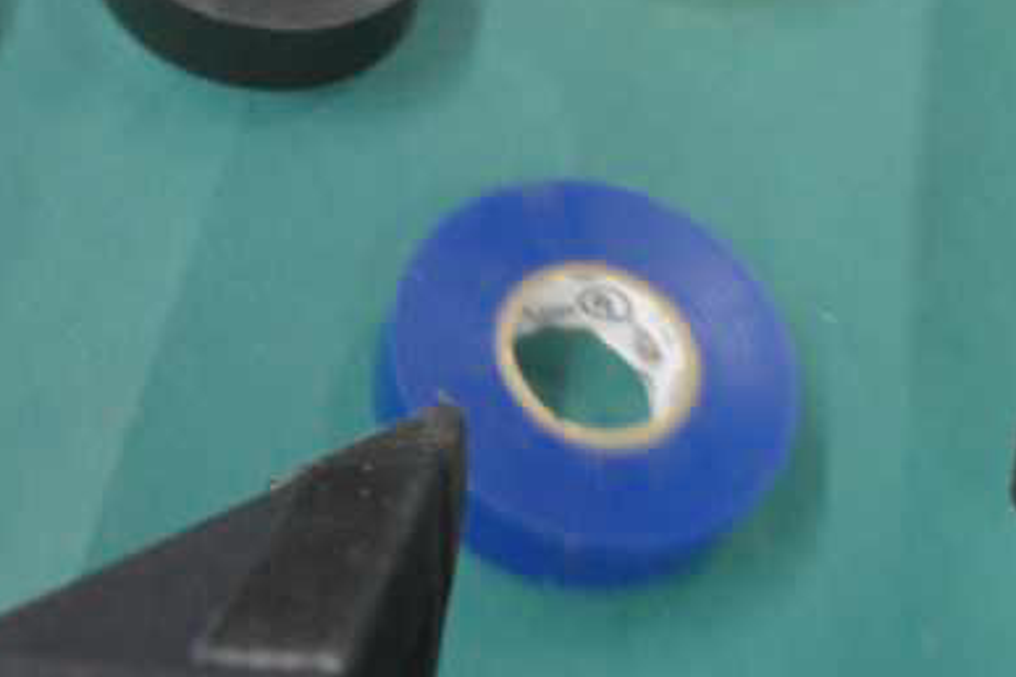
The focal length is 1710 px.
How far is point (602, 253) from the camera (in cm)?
31.7
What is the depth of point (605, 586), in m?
0.299
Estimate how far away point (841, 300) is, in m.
0.346
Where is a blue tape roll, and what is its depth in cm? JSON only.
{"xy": [586, 507], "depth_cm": 28.8}
